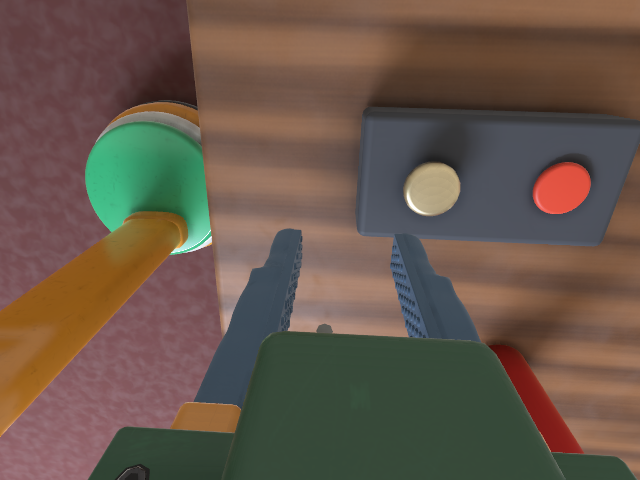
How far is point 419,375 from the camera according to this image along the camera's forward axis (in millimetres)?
43

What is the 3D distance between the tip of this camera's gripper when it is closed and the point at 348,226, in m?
0.15

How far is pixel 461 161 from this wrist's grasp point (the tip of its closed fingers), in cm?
12.9

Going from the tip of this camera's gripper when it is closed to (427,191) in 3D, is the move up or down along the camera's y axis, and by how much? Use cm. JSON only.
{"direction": "up", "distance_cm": 3.5}

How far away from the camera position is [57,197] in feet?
3.85

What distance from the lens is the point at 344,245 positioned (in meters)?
0.33

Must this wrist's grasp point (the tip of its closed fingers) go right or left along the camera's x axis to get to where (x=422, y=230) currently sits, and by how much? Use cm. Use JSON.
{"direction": "right", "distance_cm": 6.3}

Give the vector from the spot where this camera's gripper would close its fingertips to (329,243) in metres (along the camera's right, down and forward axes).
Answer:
(-0.004, -0.001, 0.162)

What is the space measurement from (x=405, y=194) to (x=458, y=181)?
0.110ft

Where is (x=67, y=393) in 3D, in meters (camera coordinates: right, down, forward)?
(-1.049, 0.638, 1.541)

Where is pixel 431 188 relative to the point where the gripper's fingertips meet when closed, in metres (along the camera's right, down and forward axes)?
(0.059, -0.036, 0.068)

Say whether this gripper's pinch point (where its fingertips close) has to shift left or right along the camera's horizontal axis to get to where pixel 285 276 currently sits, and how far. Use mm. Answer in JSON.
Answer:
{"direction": "left", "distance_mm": 24}

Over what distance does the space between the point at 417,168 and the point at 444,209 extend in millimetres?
33

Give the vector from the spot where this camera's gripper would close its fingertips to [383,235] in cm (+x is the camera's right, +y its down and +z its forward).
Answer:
(3.5, -0.7, 10.8)

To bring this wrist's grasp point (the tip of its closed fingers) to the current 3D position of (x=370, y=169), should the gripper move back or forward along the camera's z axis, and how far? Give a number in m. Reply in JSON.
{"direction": "forward", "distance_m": 0.087}

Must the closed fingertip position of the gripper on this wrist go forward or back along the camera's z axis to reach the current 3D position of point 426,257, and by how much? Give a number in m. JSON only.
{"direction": "back", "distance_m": 0.024}

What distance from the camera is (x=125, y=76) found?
1.01m

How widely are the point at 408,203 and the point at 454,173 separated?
33 mm

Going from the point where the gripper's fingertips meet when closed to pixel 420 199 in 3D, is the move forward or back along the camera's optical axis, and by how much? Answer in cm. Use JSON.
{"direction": "forward", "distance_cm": 7.1}

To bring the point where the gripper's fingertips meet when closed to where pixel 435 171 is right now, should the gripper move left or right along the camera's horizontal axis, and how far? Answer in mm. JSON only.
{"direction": "right", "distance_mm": 60}
